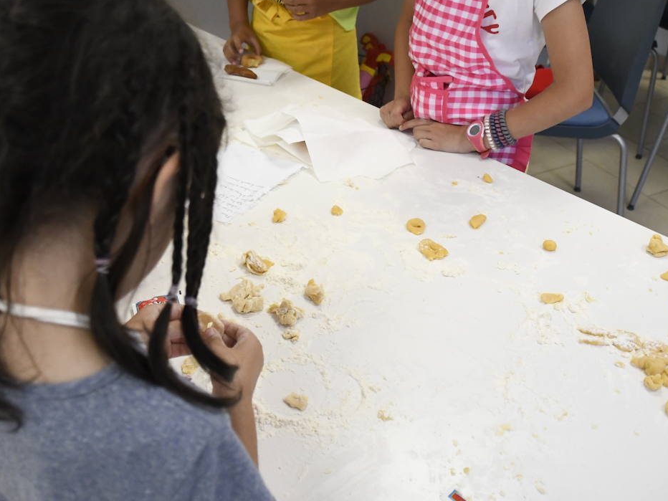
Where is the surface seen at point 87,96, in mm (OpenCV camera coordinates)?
(-170, -106, 427)

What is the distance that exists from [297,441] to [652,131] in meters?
3.17

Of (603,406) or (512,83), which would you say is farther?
(512,83)

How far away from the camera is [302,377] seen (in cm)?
92

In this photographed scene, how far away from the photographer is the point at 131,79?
44cm

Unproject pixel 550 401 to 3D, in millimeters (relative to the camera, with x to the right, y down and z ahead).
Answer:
(293, 206, 903)

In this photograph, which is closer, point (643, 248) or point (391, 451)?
point (391, 451)

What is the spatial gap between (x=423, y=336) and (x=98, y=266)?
2.06ft

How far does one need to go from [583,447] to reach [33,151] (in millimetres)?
744

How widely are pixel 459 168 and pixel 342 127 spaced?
28 cm

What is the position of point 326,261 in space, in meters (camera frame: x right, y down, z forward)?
(-0.01, 0.02, 1.14)

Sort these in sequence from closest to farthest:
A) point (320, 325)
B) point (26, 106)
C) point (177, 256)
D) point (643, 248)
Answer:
point (26, 106) < point (177, 256) < point (320, 325) < point (643, 248)

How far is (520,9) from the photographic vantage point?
52.7 inches

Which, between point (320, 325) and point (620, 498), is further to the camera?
point (320, 325)

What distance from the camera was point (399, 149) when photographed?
1438mm

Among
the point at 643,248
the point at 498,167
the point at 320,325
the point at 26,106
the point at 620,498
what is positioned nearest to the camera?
the point at 26,106

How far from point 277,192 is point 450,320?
0.47 m

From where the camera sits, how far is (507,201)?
131cm

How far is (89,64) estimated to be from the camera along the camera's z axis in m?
0.43

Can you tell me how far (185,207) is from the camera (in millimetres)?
529

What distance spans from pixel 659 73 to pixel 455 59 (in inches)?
119

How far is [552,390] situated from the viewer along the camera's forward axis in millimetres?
919

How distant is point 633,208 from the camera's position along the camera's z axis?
9.30 ft
